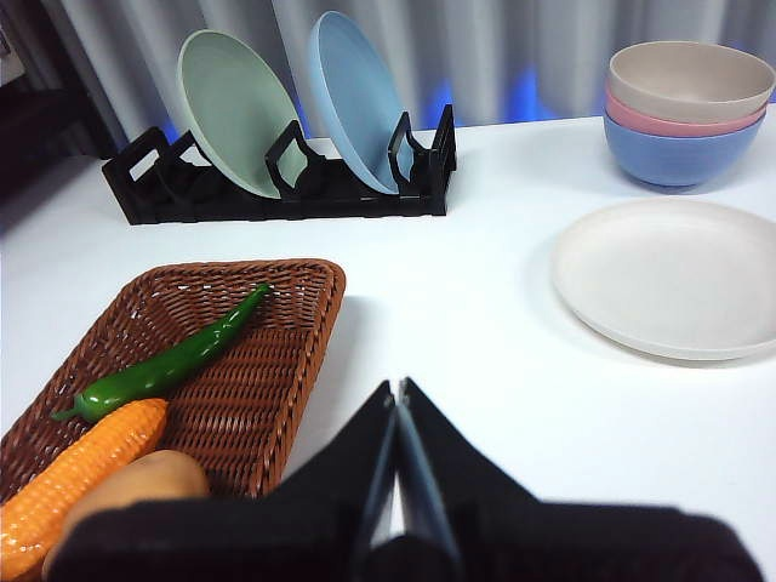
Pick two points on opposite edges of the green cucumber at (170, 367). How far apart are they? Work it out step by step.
Real size: about 3.0 cm
Endpoints: (160, 351), (180, 383)
Size in pixels = sqrt((180 - 160)^2 + (383 - 351)^2) = 38 px
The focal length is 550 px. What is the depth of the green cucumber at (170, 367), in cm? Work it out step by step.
Depth = focal length * real size / size in pixels = 550 * 3.0 / 38 = 43.4 cm
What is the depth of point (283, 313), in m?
0.471
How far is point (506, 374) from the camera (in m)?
0.421
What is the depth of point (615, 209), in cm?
51.9
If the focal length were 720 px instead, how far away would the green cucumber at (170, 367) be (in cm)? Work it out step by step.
Depth = focal length * real size / size in pixels = 720 * 3.0 / 38 = 56.8 cm
